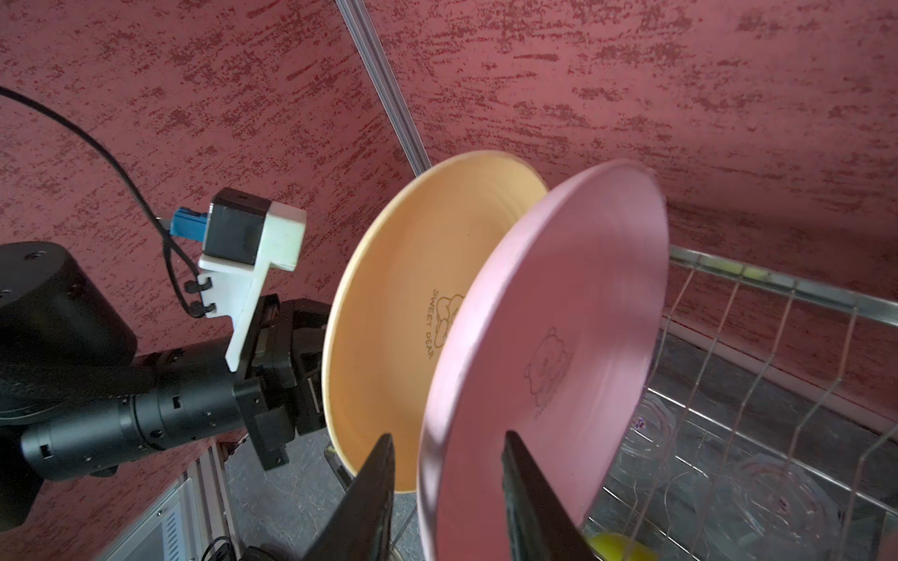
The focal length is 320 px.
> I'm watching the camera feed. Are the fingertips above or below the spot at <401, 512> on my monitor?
above
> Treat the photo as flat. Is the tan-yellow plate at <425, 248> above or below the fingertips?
above
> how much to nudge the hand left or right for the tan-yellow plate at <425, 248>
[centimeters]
left by 0.8 cm
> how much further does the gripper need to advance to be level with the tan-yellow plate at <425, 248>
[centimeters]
10.1 cm
